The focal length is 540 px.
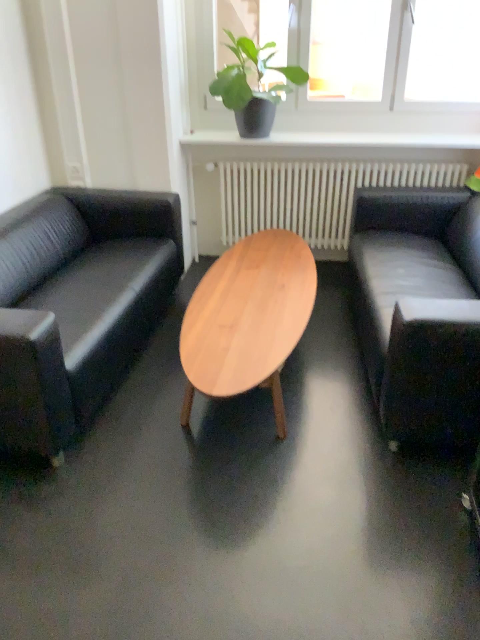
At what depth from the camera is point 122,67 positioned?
3117 mm

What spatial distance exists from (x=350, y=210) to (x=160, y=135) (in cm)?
130

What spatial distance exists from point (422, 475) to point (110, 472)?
1224mm

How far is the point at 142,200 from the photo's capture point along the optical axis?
3217 millimetres

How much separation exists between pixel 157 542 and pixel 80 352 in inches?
30.7

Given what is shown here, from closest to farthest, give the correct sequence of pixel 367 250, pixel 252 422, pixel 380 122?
pixel 252 422, pixel 367 250, pixel 380 122

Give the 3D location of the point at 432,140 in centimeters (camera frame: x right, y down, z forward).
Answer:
(125, -112, 346)

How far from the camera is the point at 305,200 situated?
12.3ft

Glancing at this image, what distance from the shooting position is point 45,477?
2096 millimetres

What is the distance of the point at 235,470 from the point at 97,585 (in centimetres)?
65

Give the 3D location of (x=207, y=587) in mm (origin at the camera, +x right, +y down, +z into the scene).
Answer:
(-98, 854, 1673)

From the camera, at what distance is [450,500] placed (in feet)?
6.49

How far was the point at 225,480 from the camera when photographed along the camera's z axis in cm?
208

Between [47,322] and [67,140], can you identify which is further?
[67,140]

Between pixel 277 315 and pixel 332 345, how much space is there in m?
0.66

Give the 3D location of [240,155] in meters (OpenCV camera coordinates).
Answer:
(0.01, -1.09, 3.72)

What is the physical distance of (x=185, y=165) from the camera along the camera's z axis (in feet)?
11.8

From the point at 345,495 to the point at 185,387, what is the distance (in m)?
0.85

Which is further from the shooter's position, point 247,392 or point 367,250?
point 367,250

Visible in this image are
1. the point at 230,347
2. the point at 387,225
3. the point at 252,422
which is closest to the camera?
the point at 230,347

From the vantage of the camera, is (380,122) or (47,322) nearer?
(47,322)

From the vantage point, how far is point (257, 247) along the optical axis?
10.0 feet

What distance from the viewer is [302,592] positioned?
165 cm
